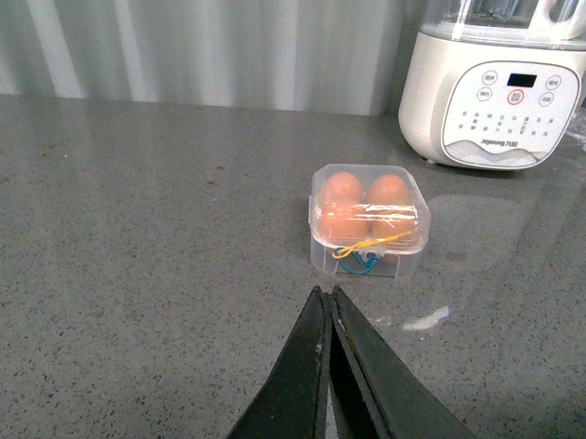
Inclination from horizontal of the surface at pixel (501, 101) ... 88 degrees
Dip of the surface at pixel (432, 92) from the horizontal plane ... 86 degrees
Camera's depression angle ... 32 degrees
